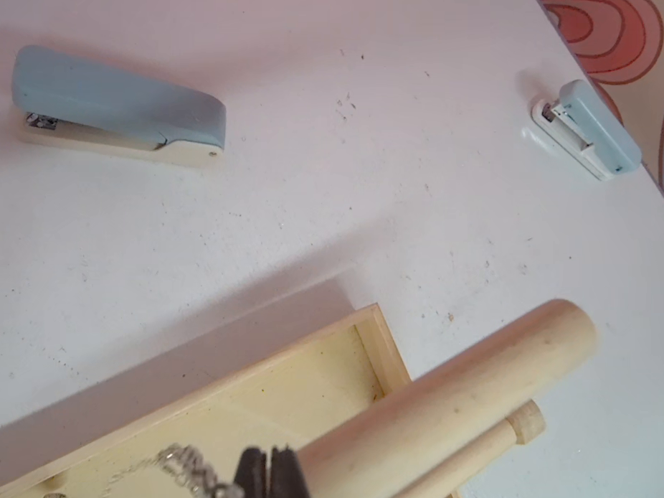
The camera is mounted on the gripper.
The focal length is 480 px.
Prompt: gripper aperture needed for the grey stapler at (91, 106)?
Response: 0.064 m

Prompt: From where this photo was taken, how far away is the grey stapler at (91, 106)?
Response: 0.323 m

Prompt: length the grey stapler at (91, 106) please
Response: 0.143 m

